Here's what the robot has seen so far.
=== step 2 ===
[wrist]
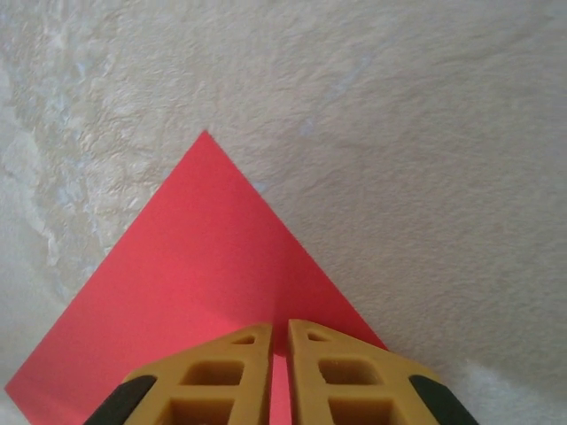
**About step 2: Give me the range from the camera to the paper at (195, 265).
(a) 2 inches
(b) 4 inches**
b

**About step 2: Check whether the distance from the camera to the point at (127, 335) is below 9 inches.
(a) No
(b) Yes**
b

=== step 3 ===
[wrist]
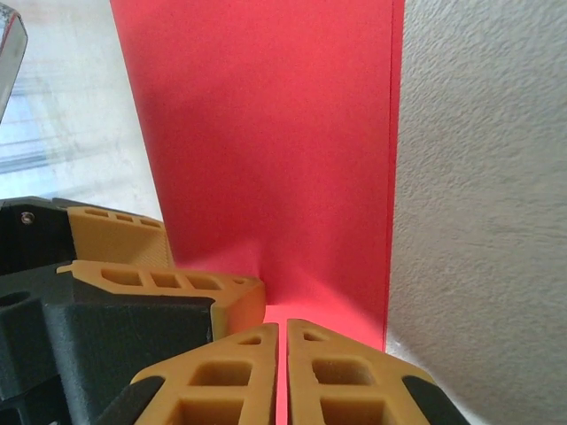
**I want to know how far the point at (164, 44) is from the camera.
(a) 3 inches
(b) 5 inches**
b

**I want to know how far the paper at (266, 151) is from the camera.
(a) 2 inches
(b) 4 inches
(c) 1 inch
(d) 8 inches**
b

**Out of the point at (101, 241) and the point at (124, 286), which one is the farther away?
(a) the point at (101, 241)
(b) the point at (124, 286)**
a

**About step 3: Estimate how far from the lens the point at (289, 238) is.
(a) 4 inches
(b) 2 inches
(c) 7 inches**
a

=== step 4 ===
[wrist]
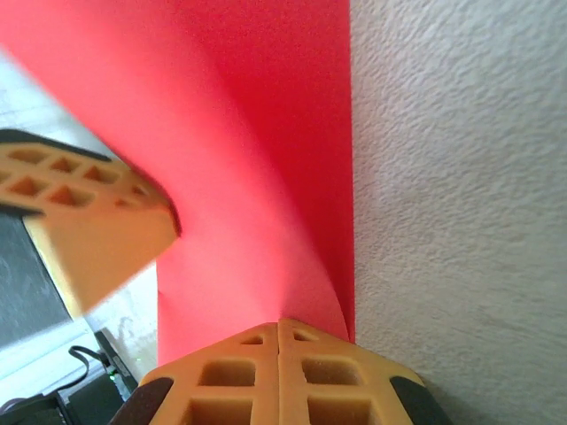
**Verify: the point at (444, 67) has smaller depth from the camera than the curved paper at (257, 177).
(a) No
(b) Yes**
b

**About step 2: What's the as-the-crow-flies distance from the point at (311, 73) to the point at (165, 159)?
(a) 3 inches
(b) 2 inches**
b

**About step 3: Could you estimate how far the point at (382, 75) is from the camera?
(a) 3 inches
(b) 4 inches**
a

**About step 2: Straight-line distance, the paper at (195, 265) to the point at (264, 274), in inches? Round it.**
1 inch

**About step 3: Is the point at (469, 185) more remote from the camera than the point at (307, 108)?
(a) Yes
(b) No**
b

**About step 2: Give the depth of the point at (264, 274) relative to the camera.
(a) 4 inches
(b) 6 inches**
a

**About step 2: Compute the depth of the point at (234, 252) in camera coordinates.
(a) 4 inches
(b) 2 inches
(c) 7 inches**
a

